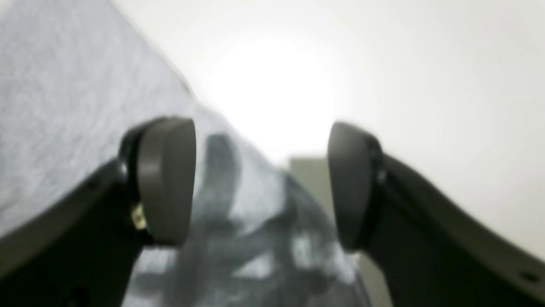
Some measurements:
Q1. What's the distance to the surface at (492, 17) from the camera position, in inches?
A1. 6.0 inches.

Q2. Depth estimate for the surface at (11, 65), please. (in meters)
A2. Approximately 0.176 meters.

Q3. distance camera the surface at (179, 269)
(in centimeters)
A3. Roughly 16.5 centimeters.

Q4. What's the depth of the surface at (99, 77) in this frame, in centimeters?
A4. Maybe 17.4 centimeters.

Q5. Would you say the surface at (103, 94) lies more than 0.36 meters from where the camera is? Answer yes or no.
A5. No.

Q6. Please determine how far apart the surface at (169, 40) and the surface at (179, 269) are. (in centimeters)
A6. Around 13.0 centimeters.

